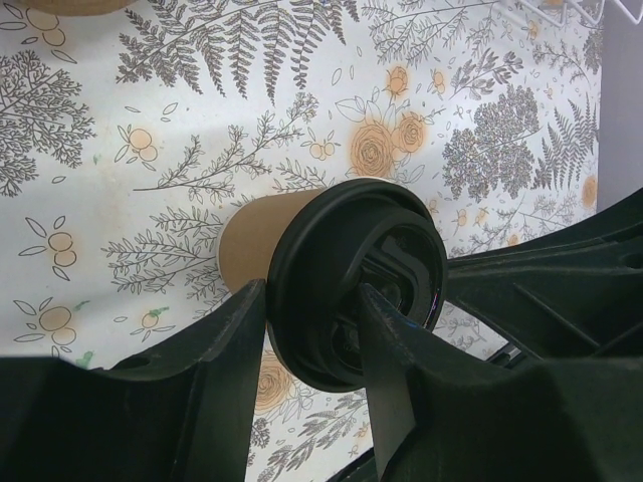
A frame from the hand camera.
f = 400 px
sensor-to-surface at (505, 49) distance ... 34.8 cm
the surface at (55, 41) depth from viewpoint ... 16.9 cm
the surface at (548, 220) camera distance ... 43.7 cm
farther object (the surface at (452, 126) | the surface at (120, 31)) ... the surface at (452, 126)
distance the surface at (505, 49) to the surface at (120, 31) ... 32.0 cm
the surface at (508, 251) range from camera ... 18.7 cm
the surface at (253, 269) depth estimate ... 17.5 cm
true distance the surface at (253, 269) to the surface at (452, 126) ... 23.1 cm
